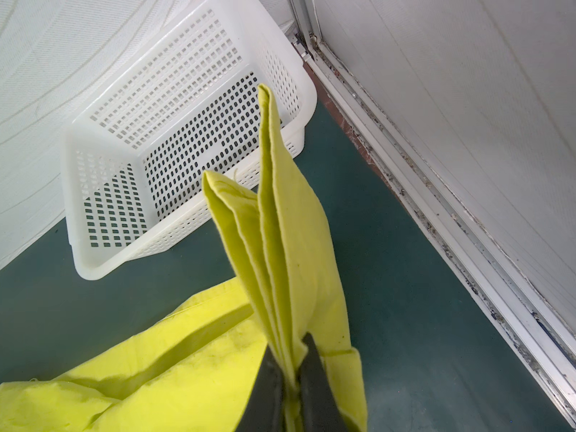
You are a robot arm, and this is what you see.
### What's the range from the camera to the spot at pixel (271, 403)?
6.5 centimeters.

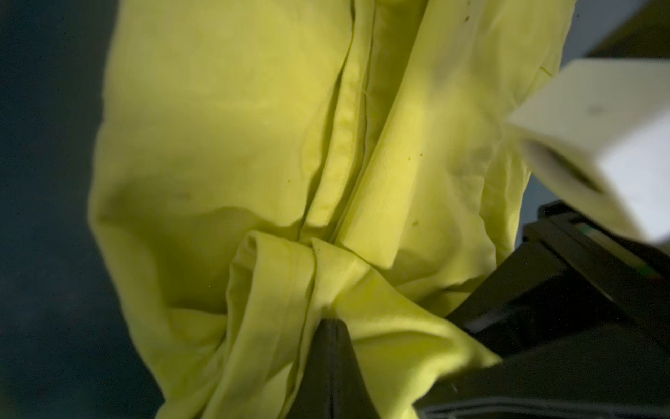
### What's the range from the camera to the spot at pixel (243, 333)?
7.9 centimeters.

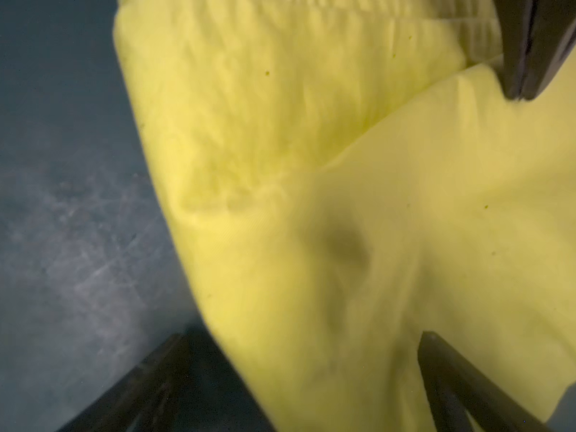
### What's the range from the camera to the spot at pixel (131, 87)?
10.0 centimeters.

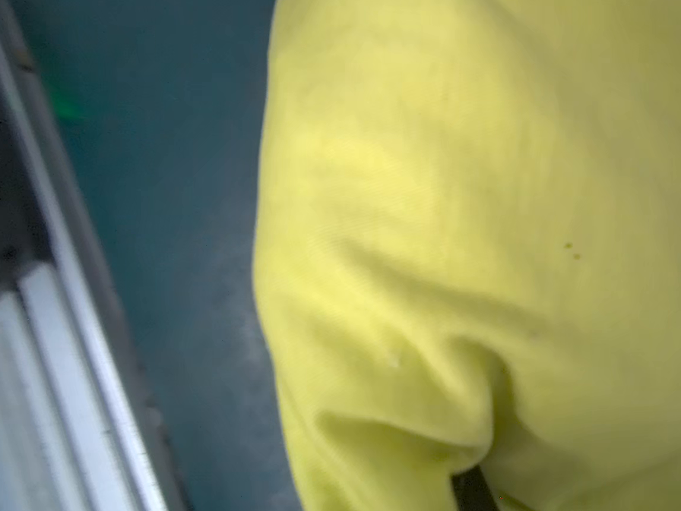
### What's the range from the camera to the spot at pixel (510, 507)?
8.5 centimeters.

